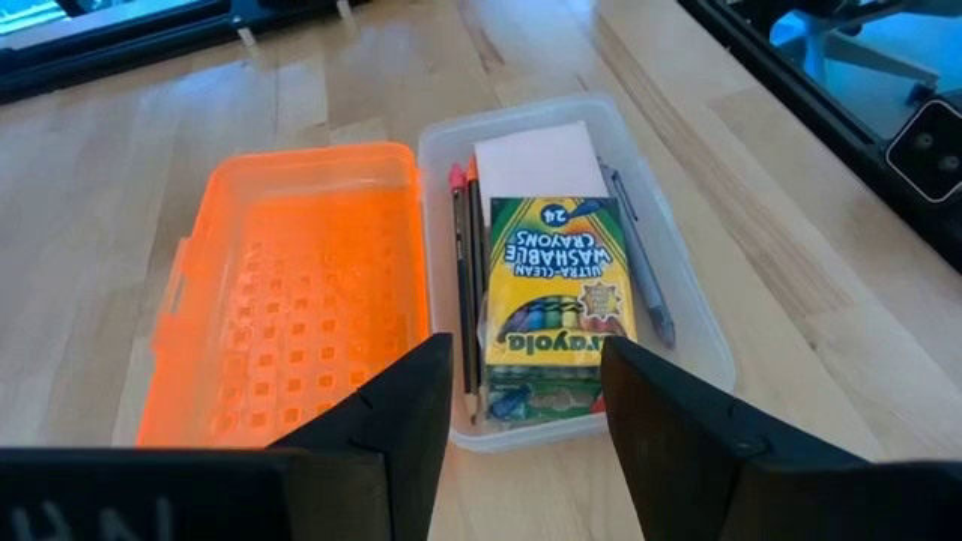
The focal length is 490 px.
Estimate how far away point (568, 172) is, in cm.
30.9
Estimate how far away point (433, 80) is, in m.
0.43
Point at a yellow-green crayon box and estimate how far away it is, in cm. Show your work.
Pixel: (559, 287)
Edges: (489, 288), (630, 285)
Size in pixels = √((630 - 489)² + (288 - 285)²) = 141 px
Actual size ≈ 7.0 cm
Depth = focal length × actual size / size in pixels = 490 × 7.0 / 141 = 24.3 cm
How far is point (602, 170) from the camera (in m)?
0.32
